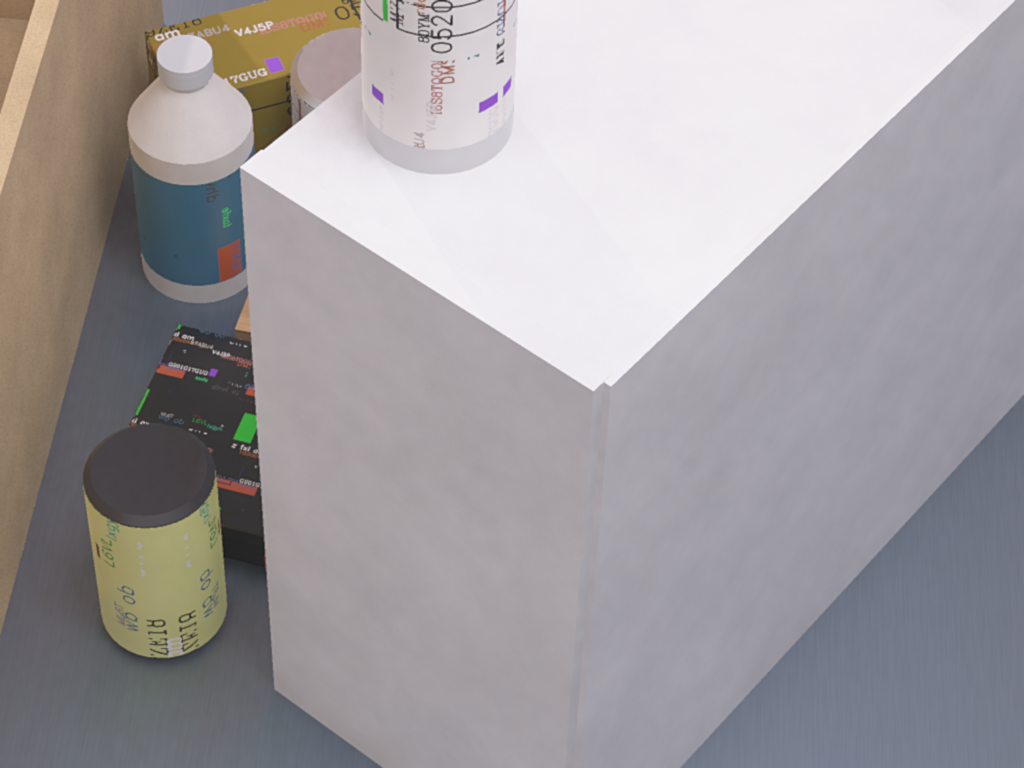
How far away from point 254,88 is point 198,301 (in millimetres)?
129

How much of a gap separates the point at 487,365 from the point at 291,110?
570 millimetres

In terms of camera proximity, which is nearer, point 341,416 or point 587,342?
point 587,342

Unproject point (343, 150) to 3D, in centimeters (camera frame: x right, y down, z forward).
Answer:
(-7.1, -9.8, 121.2)

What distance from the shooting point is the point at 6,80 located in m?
1.780

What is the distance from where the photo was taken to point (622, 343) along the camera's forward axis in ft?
3.764

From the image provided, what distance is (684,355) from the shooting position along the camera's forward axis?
1180 mm

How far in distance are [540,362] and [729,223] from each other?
0.108 m

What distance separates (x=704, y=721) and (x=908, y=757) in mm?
109

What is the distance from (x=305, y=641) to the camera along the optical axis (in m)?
1.442

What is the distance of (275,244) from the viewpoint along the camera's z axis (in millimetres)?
1223

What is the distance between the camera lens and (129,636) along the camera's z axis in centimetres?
149.8

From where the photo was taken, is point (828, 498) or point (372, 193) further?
point (828, 498)

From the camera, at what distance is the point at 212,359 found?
5.269 feet

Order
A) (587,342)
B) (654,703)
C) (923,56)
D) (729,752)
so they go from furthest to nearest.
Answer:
(729,752), (654,703), (923,56), (587,342)

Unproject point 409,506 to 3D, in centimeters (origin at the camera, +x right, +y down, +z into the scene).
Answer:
(-4.6, 5.5, 128.6)

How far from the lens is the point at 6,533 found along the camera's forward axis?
151.0 centimetres

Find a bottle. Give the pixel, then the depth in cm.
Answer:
(190, 175), 159.0 cm
